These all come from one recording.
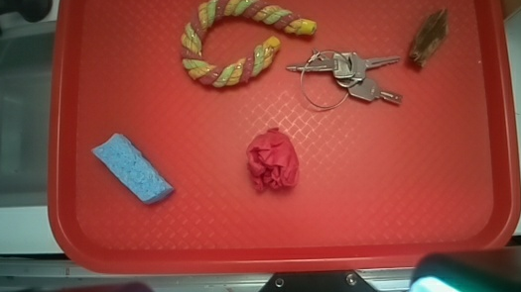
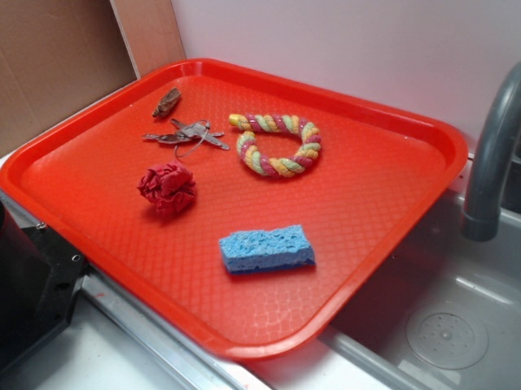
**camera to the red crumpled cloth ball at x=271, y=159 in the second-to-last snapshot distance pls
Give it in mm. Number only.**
242

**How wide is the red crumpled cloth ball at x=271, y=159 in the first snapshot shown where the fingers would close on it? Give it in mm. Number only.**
38

